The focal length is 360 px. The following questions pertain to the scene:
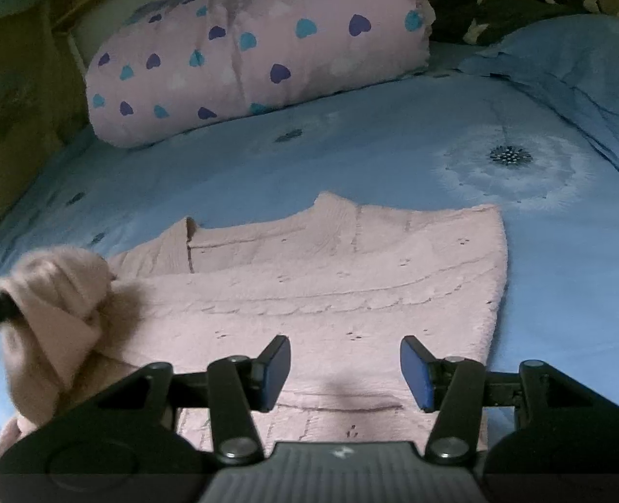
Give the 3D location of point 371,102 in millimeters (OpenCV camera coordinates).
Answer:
(110, -277, 625)

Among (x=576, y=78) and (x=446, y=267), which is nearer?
(x=446, y=267)

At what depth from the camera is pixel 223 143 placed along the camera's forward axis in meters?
0.68

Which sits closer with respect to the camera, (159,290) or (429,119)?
(159,290)

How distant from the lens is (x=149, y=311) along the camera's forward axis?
312 mm

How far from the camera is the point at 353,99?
66.6cm

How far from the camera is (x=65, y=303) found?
26.2 centimetres

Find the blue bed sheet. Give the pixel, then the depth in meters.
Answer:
[388,171], 0.397 meters

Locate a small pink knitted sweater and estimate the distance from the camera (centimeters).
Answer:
(339, 288), 26.2 centimeters

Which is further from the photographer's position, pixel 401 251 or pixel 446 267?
pixel 401 251

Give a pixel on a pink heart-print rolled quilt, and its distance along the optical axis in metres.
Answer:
[256,49], 0.657 metres

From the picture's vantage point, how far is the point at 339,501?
4.3 cm

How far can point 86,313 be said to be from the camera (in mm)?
276

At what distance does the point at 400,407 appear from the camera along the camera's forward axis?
0.600 feet

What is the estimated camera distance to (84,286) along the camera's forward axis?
278 millimetres

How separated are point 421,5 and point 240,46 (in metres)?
0.38

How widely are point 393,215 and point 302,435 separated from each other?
0.660 ft

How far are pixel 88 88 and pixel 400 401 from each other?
3.394 feet

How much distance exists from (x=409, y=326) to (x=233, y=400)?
15.4 cm

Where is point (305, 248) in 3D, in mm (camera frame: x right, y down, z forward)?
(-4, -3, 326)
